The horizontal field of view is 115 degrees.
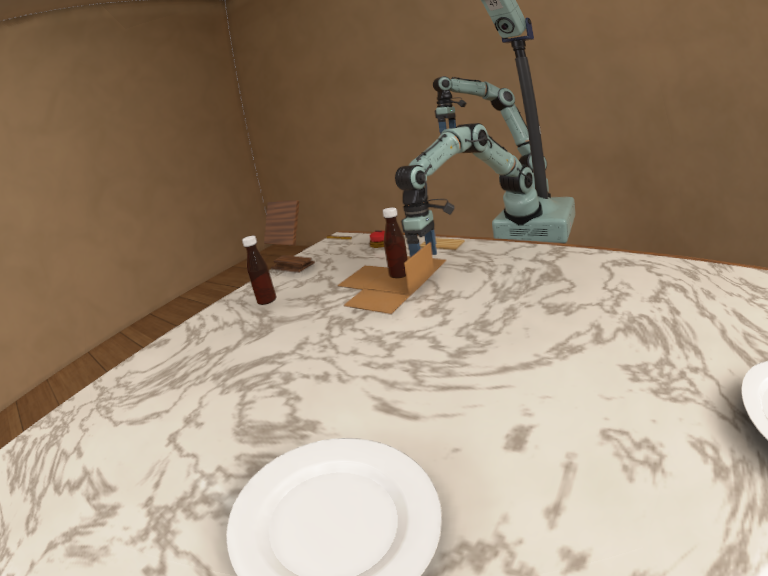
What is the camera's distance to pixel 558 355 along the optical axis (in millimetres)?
640

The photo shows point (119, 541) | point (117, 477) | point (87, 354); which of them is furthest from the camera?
point (87, 354)

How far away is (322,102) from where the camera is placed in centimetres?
346.7

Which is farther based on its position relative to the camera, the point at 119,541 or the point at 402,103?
the point at 402,103

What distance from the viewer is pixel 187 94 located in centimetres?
338.9

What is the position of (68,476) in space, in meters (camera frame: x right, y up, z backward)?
(-0.589, -0.352, -0.481)

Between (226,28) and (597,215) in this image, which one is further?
(226,28)

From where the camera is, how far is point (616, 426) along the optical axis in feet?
1.52

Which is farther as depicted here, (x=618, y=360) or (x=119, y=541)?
(x=618, y=360)

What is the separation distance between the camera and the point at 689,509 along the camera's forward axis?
30.8cm

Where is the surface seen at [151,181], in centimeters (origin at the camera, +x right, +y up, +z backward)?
(-233.5, 106.9, -325.9)

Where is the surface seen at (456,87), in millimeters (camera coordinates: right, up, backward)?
(304, 841, -1437)

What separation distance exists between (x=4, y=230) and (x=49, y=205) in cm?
48.6

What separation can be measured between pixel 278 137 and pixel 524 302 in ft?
12.74

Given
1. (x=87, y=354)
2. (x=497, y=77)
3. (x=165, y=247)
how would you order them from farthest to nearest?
1. (x=165, y=247)
2. (x=87, y=354)
3. (x=497, y=77)

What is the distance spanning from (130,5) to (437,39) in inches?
122.65

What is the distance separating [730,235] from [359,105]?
3.37 metres

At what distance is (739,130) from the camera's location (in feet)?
5.58

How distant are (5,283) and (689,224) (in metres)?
5.52

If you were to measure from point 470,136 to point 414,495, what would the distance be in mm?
972

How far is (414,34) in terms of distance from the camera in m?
2.70

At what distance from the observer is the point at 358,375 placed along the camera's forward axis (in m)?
0.69

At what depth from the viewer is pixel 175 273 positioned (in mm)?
3651
